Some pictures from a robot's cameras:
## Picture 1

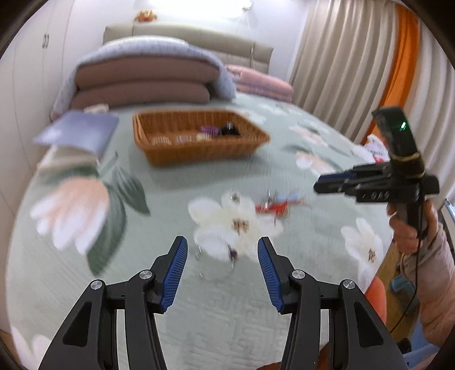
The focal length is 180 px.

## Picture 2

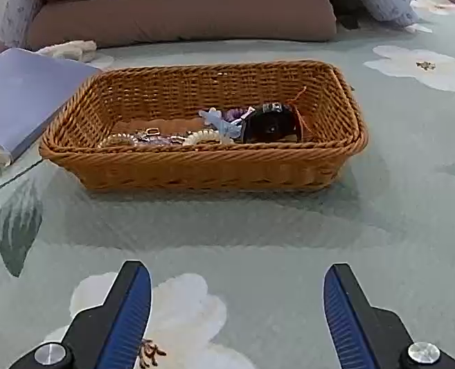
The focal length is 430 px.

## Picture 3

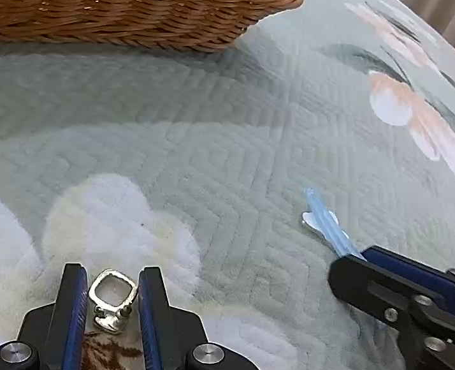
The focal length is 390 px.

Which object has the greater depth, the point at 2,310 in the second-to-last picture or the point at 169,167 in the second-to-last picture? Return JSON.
{"result": "point at 169,167 in the second-to-last picture"}
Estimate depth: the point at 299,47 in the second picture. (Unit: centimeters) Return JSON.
{"result_cm": 72.9}
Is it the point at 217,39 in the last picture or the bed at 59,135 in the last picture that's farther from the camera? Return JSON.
{"result": "point at 217,39 in the last picture"}
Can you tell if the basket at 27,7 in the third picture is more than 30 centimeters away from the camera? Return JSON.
{"result": false}
